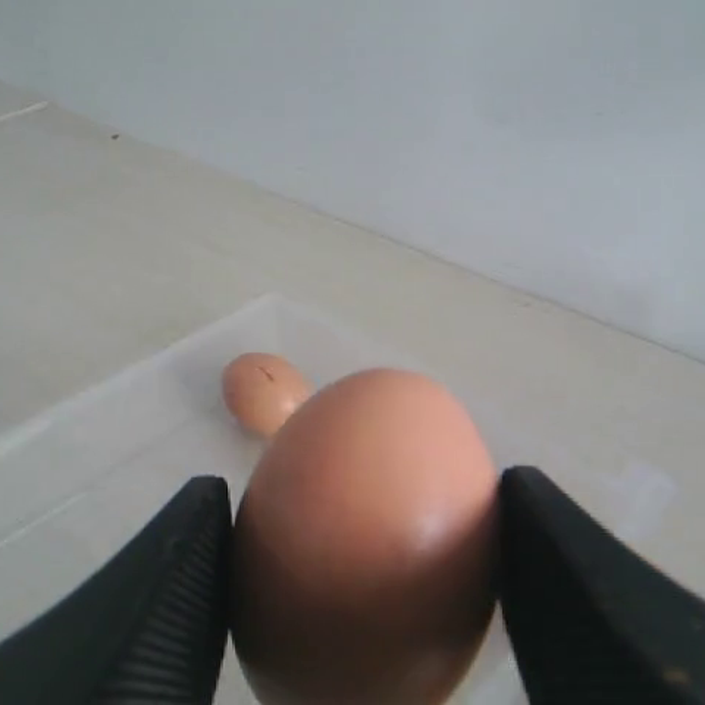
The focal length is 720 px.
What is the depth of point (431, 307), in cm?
53.4
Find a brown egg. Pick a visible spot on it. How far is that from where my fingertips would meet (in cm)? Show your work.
Where the fingertips would meet: at (362, 528), depth ≈ 12.0 cm
Brown egg: at (363, 602), depth ≈ 9.3 cm
Ahead = object depth − fingertip depth = 9.3 − 12.0 = -2.7 cm
Right of the fingertips ≈ 0.0 cm
Down from the fingertips ≈ 0.2 cm
Total distance = √(ahead² + right² + down²) = √((-2.7)² + 0.0² + 0.2²) = 2.7 cm
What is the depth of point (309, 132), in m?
0.587
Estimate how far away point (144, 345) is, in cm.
48.8
